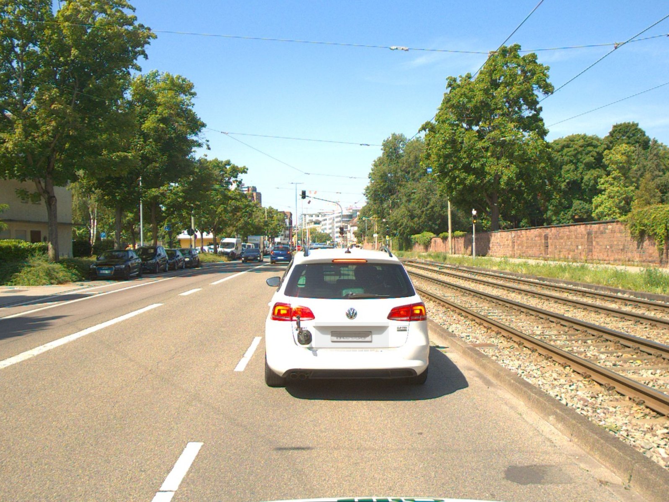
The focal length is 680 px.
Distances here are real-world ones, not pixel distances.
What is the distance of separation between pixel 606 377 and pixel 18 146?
28.6m

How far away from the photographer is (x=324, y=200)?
64.4m

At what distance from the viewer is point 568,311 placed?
48.1 feet

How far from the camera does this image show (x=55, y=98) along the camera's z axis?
98.4 ft

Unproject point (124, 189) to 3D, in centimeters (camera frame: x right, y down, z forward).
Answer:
(-1343, -373, 4372)

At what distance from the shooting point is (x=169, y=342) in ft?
34.5

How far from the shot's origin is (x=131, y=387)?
732cm

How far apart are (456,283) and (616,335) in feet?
49.5

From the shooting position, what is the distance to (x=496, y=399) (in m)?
6.65

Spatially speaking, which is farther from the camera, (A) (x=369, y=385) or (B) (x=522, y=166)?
(B) (x=522, y=166)

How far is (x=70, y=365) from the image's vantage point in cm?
857

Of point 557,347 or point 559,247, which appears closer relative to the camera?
point 557,347

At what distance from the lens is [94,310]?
16.3 m

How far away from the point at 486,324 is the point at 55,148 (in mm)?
26985

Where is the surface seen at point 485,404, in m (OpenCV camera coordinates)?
(1.45, 1.40, 6.44)

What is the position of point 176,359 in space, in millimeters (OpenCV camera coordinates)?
(-2073, 1366, 8951)

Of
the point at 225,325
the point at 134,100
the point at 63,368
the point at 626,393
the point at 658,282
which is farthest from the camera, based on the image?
the point at 134,100

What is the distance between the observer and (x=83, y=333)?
457 inches

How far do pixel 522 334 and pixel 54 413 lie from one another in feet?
22.8

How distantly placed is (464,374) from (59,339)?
6560mm

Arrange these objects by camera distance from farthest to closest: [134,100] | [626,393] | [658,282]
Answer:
[134,100], [658,282], [626,393]

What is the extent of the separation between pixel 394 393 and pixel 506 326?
17.5 feet

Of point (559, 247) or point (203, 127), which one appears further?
point (203, 127)
